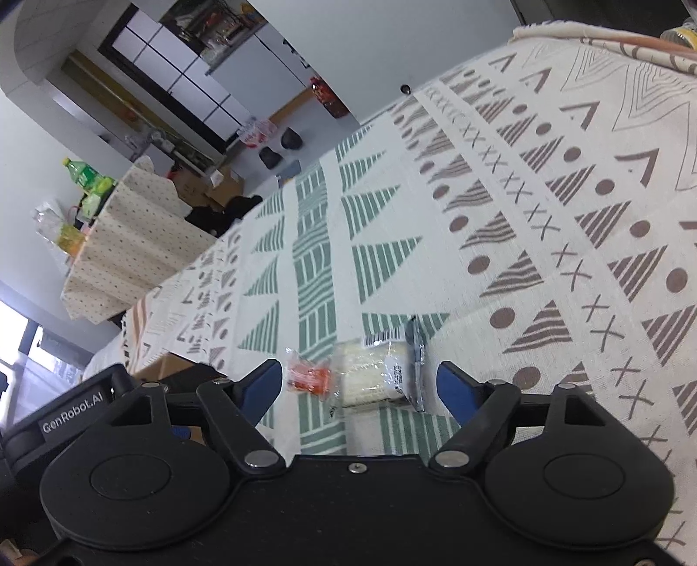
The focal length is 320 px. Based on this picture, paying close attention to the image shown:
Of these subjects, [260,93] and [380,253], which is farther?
[260,93]

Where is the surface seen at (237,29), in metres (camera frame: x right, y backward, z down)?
(-0.958, -1.851, -2.054)

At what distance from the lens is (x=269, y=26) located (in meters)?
1.746

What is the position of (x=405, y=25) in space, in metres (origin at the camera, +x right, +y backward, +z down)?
(0.196, -0.996, -1.060)

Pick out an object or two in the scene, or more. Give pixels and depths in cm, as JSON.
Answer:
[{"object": "cracker pack", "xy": [379, 372], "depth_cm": 21.4}, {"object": "orange packet", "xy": [312, 379], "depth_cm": 25.3}]

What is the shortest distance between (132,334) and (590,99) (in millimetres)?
985

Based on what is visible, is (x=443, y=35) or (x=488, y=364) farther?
(x=443, y=35)

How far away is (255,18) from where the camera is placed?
191.3 cm

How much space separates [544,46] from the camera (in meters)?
0.280

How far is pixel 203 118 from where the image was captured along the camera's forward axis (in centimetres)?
268.8

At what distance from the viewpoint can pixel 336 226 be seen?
369 mm

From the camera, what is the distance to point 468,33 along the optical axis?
3.318ft

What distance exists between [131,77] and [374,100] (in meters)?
2.686

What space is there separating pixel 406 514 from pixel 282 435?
9.95 inches

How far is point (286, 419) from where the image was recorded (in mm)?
271

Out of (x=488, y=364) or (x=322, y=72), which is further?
(x=322, y=72)

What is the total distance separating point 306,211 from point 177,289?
0.389 m

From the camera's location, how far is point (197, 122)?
8.852ft
